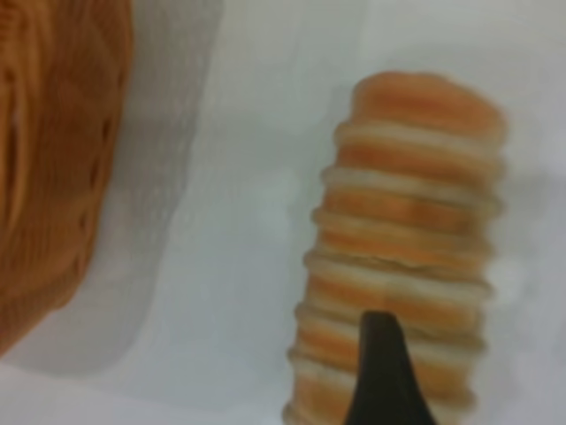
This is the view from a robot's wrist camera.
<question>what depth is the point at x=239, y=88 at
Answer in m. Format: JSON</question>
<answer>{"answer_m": 0.224}</answer>
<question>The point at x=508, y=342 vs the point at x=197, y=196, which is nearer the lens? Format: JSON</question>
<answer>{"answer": "point at x=508, y=342"}</answer>
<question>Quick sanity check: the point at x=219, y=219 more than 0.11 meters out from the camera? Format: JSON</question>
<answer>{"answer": true}</answer>
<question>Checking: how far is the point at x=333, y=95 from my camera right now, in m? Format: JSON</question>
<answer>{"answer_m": 0.216}</answer>
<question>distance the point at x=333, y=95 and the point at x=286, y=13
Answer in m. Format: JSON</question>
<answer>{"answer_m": 0.040}</answer>
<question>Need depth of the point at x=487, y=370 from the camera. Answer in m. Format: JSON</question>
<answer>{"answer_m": 0.197}</answer>
